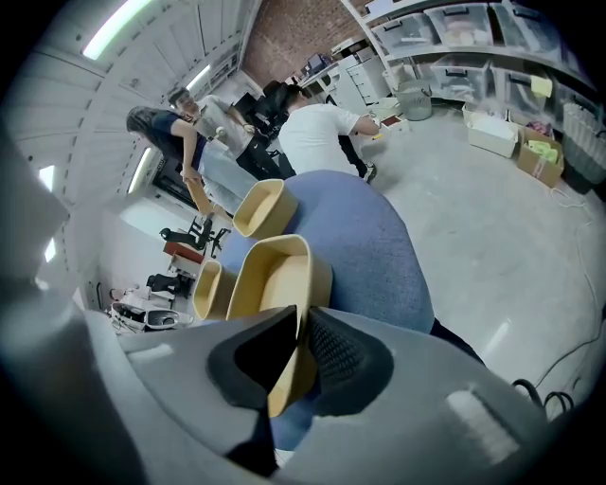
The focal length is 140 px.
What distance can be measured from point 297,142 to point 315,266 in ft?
2.587

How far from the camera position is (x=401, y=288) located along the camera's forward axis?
97mm

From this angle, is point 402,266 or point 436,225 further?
point 436,225

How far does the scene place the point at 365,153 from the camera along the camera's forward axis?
44.06 inches

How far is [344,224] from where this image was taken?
6.25 inches

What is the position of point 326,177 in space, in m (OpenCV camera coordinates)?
(0.037, -0.096, 0.220)

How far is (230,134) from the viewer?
1025 mm

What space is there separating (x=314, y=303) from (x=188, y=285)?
4193 mm

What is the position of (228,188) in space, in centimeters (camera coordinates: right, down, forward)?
(-58.7, -38.9, 102.1)

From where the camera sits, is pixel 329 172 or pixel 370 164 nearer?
pixel 329 172

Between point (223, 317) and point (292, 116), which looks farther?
point (292, 116)

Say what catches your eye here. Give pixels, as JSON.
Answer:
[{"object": "thin wall", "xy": [284, 379]}]

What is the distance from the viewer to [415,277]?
3.73 inches

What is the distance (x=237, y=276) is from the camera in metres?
0.264

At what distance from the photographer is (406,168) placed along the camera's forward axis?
81.6 cm

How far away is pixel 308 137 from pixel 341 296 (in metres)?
0.778

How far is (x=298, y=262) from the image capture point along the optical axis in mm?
146

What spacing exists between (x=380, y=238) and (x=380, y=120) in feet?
5.486
